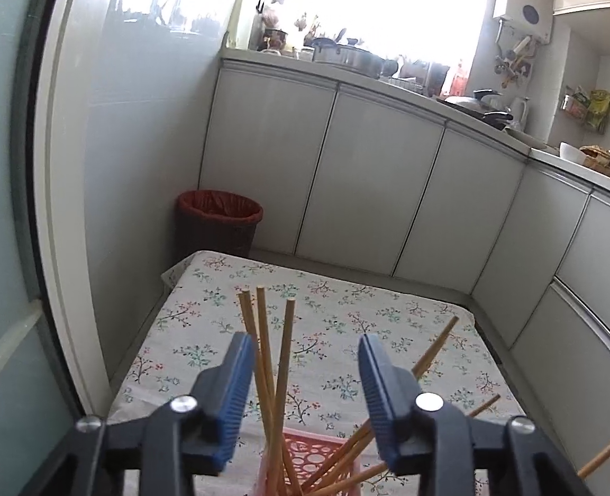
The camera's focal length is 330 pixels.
The depth gap between the surface at (178, 149) and the farther surface at (518, 316) is 18.2 centimeters.
The camera sees the surface at (527, 219) at a depth of 99.9 centimeters.
Along the camera's viewing axis, the surface at (207, 349) is 40.4 centimeters out.
Along the camera's viewing axis, the surface at (498, 162) is 102.1 centimeters out.
